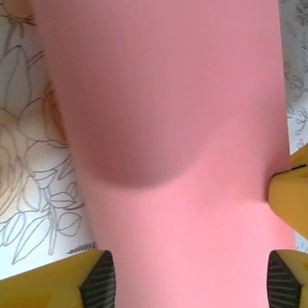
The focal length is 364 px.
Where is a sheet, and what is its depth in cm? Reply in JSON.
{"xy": [172, 95], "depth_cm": 11.3}
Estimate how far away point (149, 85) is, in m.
0.11
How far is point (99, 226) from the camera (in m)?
0.13
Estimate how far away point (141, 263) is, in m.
0.13
